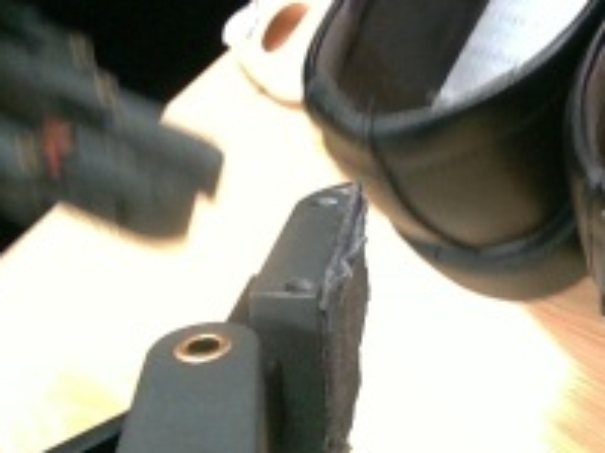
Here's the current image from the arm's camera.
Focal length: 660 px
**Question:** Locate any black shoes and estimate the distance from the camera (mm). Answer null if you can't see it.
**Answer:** [521, 34], 208 mm

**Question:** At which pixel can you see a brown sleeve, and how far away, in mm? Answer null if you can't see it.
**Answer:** null

